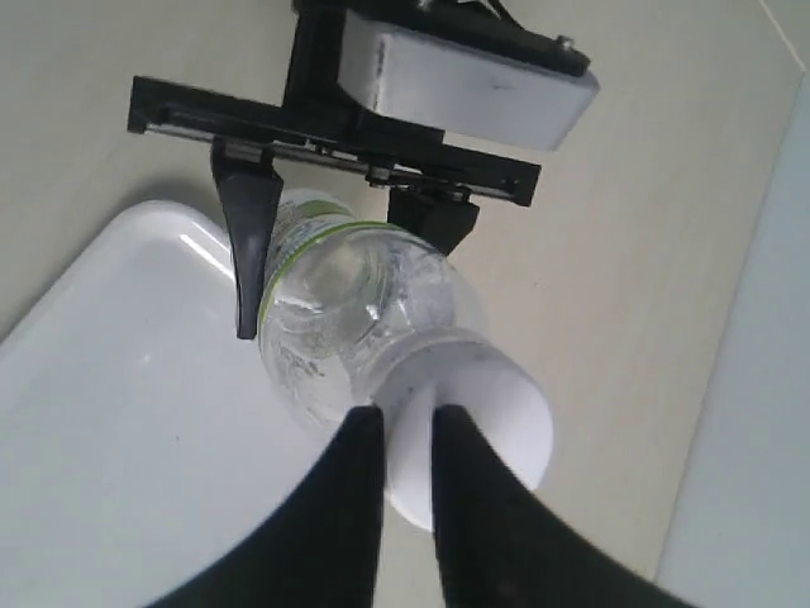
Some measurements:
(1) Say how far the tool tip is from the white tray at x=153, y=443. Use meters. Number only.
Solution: 0.231
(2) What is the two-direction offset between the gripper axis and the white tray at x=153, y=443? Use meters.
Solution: left: 0.123; down: 0.110
